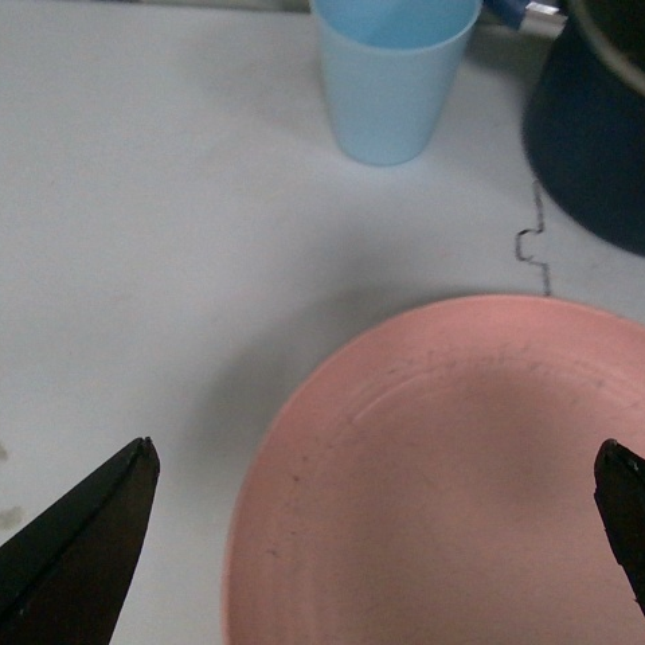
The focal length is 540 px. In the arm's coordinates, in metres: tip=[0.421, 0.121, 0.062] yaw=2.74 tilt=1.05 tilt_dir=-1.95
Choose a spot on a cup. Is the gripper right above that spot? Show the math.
Cup: at (406, 32)
Spot straight below the gripper: (344, 546)
Error right in the picture ≈ 0.035 m
Error up in the picture ≈ 0.245 m
Picture right, in the arm's axes = (cos(yaw), sin(yaw)) = (cos(2.74), sin(2.74)) = (-0.920, 0.391)
Picture up, in the arm's axes = (-sin(yaw), cos(yaw)) = (-0.391, -0.920)
Move = error right · picture right + error up · picture up = 0.035 · (-0.920, 0.391) + 0.245 · (-0.391, -0.920) = (-0.128, -0.212) m
New position = tip + move = (0.421, 0.121) + (-0.128, -0.212) = (0.293, -0.091) m
Length of the move = √((-0.128)² + (-0.212)²) = 0.248 m
Lined up (within 0.02 m)? 0.248 ≥ 0.02, so no
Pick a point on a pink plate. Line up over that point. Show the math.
Pink plate: at (415, 507)
Spot straight below the gripper: (344, 546)
Error right in the picture ≈ 0.030 m
Error up in the picture ≈ 0.016 m
Picture right, in the arm's axes = (cos(yaw), sin(yaw)) = (cos(2.74), sin(2.74)) = (-0.920, 0.391)
Picture up, in the arm's axes = (-sin(yaw), cos(yaw)) = (-0.391, -0.920)
Move = error right · picture right + error up · picture up = 0.030 · (-0.920, 0.391) + 0.016 · (-0.391, -0.920) = (-0.034, -0.003) m
New position = tip + move = (0.421, 0.121) + (-0.034, -0.003) = (0.387, 0.118) m
Length of the move = √((-0.034)² + (-0.003)²) = 0.034 m
Lined up already (within 0.02 m)? 0.034 ≥ 0.02, so no
